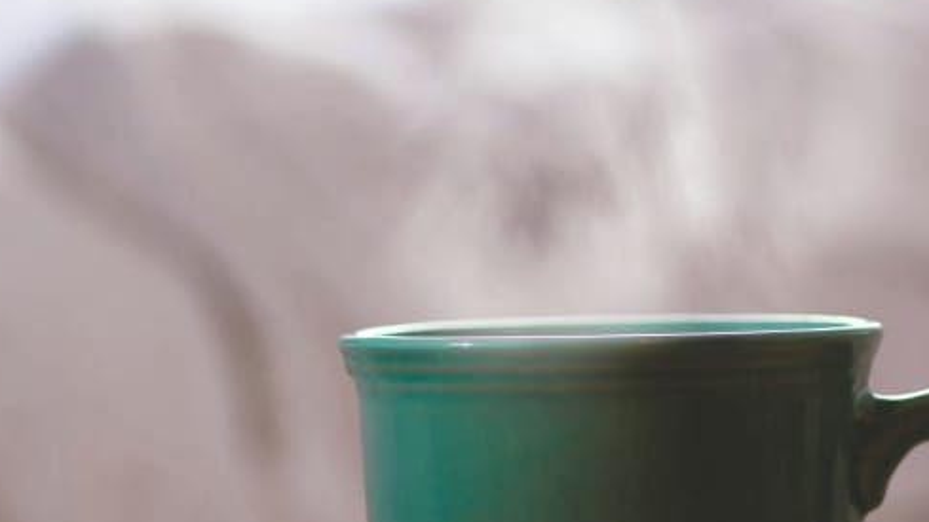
From one end to the other, the mug rim located at (597, 329) is roughly 97 mm.
The mug rim located at (597, 329) has a depth from the camera of 709 mm.
